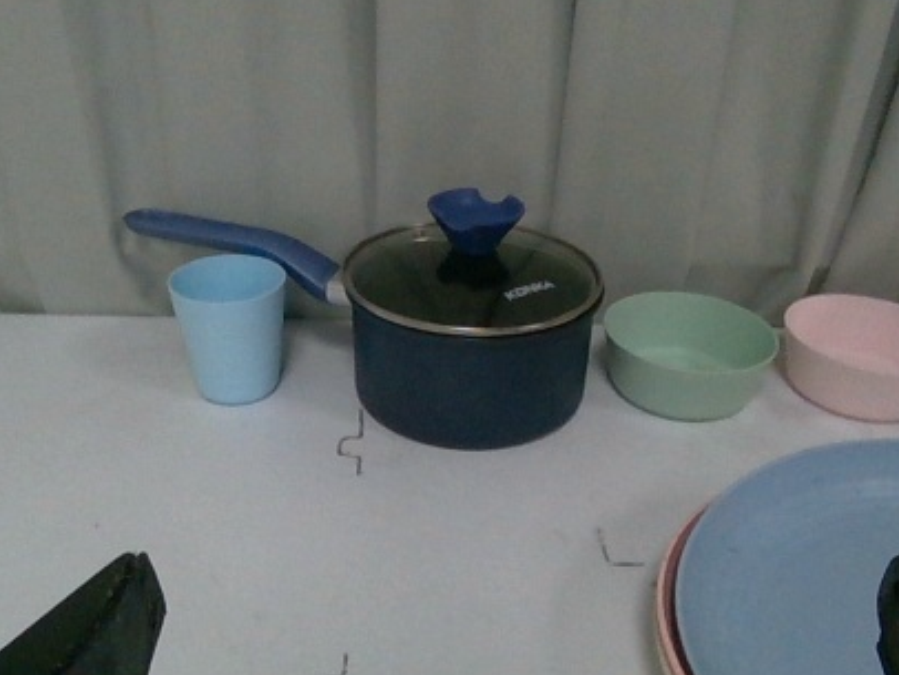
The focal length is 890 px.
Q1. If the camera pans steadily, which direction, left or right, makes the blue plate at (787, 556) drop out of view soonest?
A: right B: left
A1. B

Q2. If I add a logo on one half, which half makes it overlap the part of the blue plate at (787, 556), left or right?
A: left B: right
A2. B

